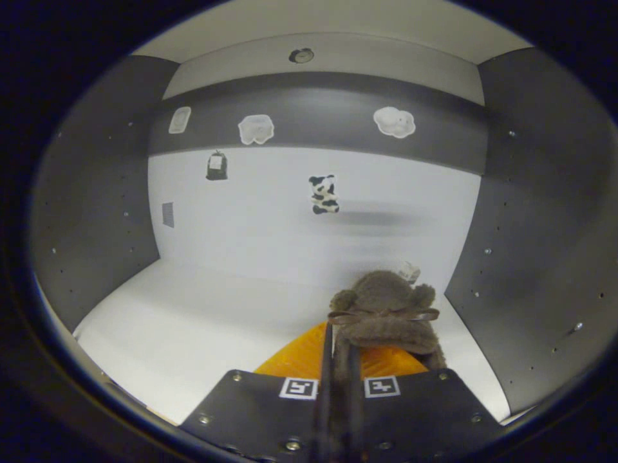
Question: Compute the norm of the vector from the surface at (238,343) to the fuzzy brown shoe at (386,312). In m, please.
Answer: 0.160 metres.

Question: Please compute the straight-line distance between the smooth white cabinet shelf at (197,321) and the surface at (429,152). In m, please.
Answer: 0.351 metres.

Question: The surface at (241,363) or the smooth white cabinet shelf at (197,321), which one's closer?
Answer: The surface at (241,363).

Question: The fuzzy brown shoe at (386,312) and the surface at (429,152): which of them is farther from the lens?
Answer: The surface at (429,152).

